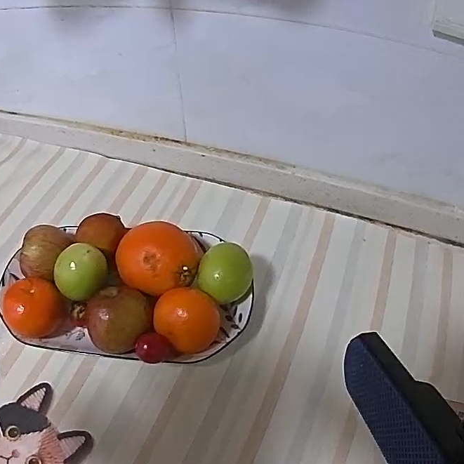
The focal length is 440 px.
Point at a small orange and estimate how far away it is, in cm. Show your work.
Location: (185, 314)
Edges: (162, 295), (213, 342)
Apparent size = √((213 − 162)² + (342 − 295)²) = 69 px
Physical size ≈ 6.3 cm
Distance = focal length × physical size ÷ apparent size = 440 × 6.3 ÷ 69 = 40.2 cm
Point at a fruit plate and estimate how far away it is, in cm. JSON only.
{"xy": [236, 317], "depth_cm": 41.6}
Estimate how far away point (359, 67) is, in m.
0.386
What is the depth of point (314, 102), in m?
0.439
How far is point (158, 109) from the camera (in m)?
0.548
